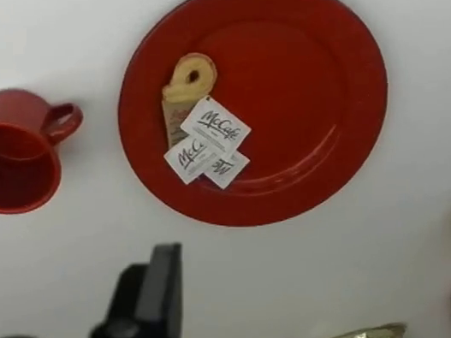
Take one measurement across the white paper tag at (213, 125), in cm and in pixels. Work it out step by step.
Real size ≈ 5.6 cm
Edge pixels: (192, 110), (239, 145)
Apparent size = √((239 - 192)² + (145 - 110)²) = 59 px
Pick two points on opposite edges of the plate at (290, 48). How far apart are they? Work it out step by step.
Real size ≈ 25.0 cm
Edge pixels: (119, 103), (386, 103)
Apparent size = 386 - 119 = 267 px
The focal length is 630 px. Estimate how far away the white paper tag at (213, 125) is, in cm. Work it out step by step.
Distance from the camera = focal length · real size / apparent size = 630 · 5.6 / 59 = 59.8 cm
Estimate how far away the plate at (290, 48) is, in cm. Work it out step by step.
Distance from the camera = focal length · real size / apparent size = 630 · 25.0 / 267 = 59.0 cm
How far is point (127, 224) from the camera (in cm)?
66.8
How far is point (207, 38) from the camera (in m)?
0.557
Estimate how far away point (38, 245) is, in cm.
66.9
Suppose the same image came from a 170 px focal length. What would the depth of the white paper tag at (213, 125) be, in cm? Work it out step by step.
Distance from the camera = focal length · real size / apparent size = 170 · 5.6 / 59 = 16.1 cm
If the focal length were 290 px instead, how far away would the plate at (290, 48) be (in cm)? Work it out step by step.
Distance from the camera = focal length · real size / apparent size = 290 · 25.0 / 267 = 27.2 cm
